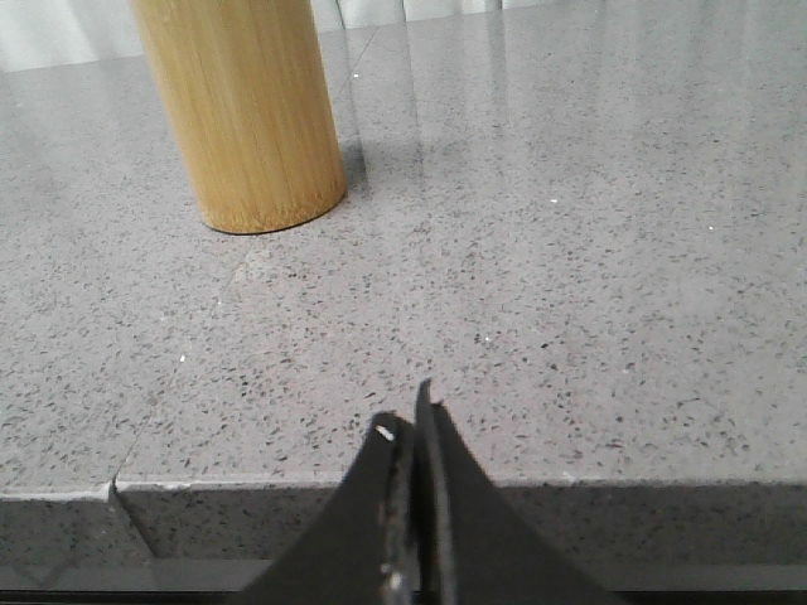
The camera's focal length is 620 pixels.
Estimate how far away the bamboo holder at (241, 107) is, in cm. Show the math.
True span: about 7.8 cm
Opposite edges: (169, 122), (328, 90)
Apparent span = sqrt((328 - 169)^2 + (122 - 90)^2) = 162 px
Depth = focal length * true span / apparent span = 620 * 7.8 / 162 = 29.9 cm
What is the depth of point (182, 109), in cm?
28.7
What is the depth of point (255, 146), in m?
0.290
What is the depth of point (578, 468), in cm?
17.1
